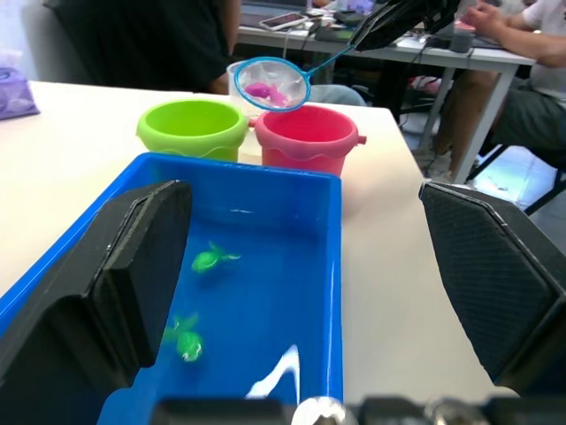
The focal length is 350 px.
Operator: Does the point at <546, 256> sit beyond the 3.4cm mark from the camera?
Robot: Yes
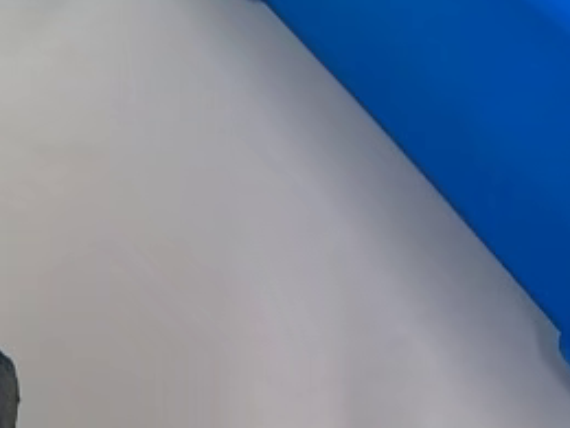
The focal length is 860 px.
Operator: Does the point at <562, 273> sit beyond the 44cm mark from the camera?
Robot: No
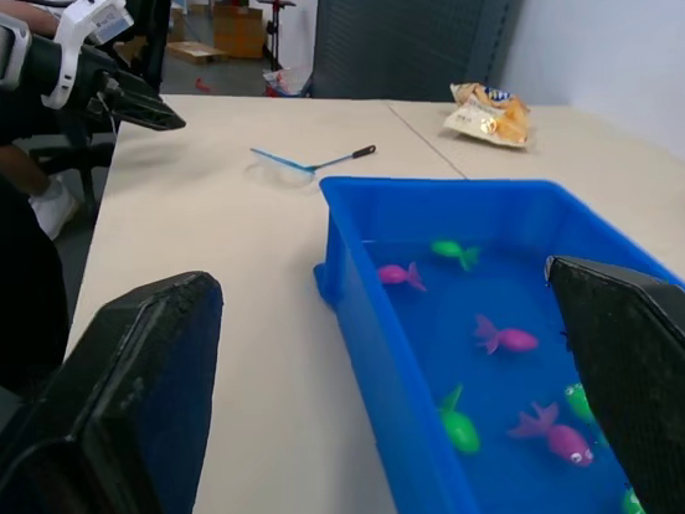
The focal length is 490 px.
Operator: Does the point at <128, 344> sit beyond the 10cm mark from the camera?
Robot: No
